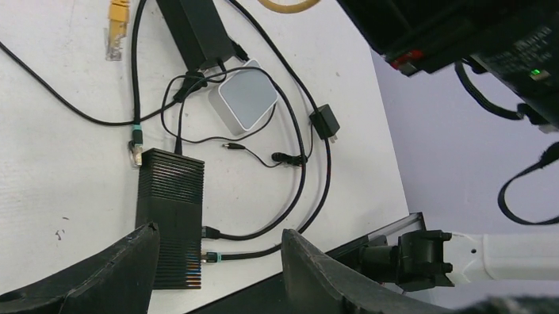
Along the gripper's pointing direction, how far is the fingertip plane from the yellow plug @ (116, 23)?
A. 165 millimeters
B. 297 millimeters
B. 297 millimeters
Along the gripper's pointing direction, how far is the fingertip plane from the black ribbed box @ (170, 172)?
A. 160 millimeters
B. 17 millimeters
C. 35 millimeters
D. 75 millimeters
A. 160 millimeters
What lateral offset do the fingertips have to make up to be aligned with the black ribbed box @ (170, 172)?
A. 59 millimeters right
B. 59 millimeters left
B. 59 millimeters left
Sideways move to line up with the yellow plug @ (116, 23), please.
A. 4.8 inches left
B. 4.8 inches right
A. 4.8 inches left
